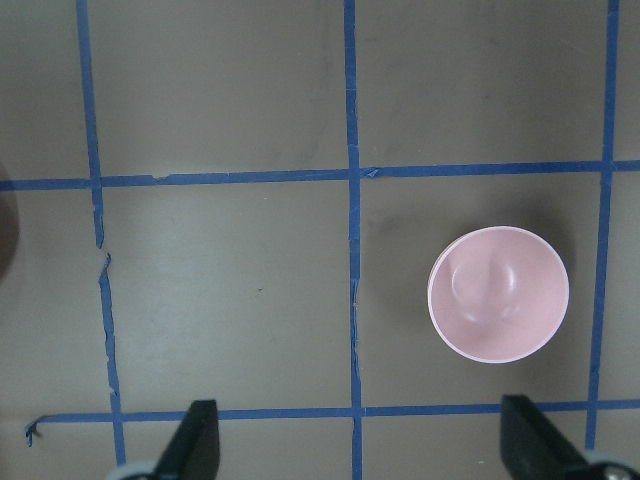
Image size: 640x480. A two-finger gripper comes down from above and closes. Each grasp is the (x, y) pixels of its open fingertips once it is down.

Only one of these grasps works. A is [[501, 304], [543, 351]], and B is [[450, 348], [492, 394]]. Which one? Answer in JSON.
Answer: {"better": "A", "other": "finger_hits_object"}

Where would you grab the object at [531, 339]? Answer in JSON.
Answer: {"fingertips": [[432, 357], [471, 304]]}

